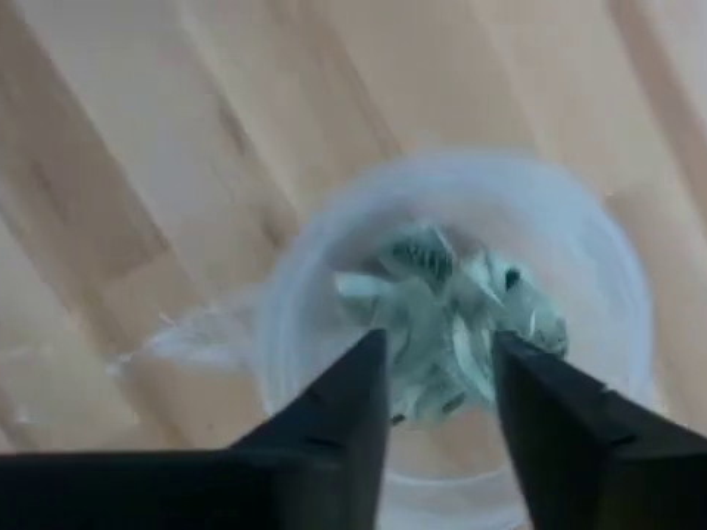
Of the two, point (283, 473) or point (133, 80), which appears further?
point (133, 80)

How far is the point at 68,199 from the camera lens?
0.563 ft

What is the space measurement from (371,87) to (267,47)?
1.49 inches

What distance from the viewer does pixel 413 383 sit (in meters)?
0.146

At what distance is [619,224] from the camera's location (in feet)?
0.564

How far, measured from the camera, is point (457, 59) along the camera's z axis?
6.52 inches

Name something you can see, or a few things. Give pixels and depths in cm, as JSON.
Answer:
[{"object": "cup", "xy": [603, 302], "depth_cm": 17.6}]

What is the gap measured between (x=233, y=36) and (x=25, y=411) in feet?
0.498

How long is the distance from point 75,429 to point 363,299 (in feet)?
0.389

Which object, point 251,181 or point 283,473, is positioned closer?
point 283,473

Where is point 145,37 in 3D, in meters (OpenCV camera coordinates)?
(-0.069, -0.076, 0.165)

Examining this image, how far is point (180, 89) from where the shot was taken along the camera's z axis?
6.58 inches

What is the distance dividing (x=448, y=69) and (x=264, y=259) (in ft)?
0.307

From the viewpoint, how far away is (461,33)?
16.5cm

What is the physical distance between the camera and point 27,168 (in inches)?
6.71

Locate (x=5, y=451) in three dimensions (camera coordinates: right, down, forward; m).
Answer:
(-0.125, 0.067, 0.182)

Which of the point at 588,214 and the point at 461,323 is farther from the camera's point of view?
the point at 588,214

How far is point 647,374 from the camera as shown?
179mm
